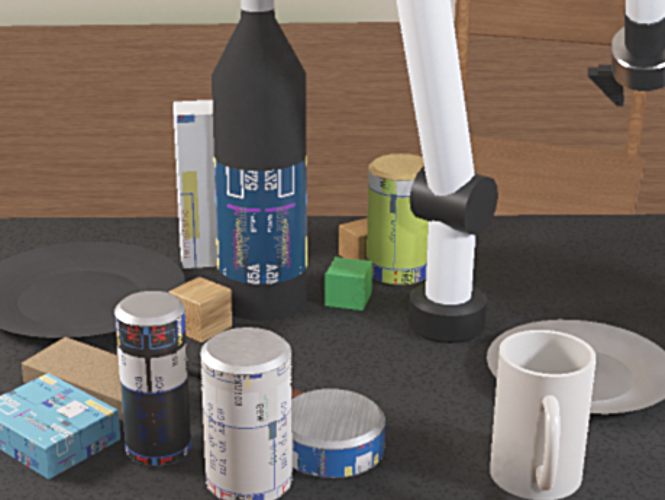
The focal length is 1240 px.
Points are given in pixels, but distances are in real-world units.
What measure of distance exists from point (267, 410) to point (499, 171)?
1785mm

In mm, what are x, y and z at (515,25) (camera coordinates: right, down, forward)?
(387, -477, 2662)

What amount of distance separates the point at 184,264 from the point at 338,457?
0.411 m

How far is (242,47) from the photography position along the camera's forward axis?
1.103 m

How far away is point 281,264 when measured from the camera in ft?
3.858

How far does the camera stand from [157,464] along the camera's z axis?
96.4cm

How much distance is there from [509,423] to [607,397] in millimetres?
175

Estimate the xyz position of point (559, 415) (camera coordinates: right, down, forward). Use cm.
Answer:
(16.5, 12.0, 90.9)

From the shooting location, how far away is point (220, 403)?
0.889m

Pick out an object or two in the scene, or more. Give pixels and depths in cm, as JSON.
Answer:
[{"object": "block", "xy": [205, 307], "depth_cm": 114.3}, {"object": "can", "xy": [394, 222], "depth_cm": 123.3}, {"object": "plate", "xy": [68, 287], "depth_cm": 124.8}]

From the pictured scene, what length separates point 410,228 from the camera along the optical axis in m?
1.236

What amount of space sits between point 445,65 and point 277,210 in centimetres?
22.2

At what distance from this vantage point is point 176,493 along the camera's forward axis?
939 millimetres

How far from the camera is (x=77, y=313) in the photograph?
3.925ft

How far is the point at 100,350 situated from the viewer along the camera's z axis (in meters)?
1.098
